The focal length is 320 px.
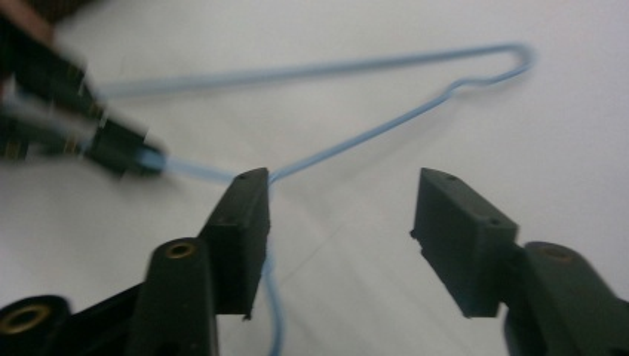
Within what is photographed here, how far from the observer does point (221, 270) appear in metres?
0.07

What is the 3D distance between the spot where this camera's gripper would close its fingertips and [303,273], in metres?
0.10

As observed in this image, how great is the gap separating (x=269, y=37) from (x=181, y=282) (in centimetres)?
22.8

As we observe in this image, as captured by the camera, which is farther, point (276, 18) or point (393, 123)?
point (276, 18)

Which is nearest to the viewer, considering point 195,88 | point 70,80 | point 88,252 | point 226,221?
point 226,221

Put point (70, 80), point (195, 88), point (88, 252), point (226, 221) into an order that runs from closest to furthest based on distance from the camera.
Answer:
point (226, 221), point (70, 80), point (88, 252), point (195, 88)

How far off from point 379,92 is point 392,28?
0.192 feet

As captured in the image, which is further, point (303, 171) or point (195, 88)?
point (195, 88)

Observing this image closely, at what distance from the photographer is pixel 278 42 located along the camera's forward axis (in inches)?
9.73

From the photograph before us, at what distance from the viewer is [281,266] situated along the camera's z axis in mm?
193

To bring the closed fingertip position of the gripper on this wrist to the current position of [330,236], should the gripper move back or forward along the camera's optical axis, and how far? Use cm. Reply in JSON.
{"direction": "forward", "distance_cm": 8.5}

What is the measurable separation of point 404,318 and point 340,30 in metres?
0.21

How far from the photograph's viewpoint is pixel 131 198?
21.0 centimetres

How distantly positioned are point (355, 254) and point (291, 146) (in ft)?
0.27

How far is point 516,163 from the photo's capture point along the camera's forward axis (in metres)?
0.21

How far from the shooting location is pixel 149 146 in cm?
18.9

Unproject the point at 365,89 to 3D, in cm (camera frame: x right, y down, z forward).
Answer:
(3.7, -6.3, 23.0)

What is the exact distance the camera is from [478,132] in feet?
0.71

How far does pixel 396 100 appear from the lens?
0.23m

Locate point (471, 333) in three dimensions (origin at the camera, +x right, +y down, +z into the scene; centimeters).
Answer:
(8.7, 8.6, 17.7)

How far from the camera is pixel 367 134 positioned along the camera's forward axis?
219 millimetres

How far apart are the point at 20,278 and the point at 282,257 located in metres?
0.16

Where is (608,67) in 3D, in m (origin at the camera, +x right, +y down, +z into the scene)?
(0.210, -0.078, 0.228)

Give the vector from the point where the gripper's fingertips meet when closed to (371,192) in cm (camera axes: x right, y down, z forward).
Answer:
(2.8, 0.3, 9.3)

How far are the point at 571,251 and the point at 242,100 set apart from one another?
208 millimetres

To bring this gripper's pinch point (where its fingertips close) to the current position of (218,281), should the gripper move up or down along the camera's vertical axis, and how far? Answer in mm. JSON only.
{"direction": "down", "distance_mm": 18}

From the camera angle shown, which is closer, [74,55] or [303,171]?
[303,171]
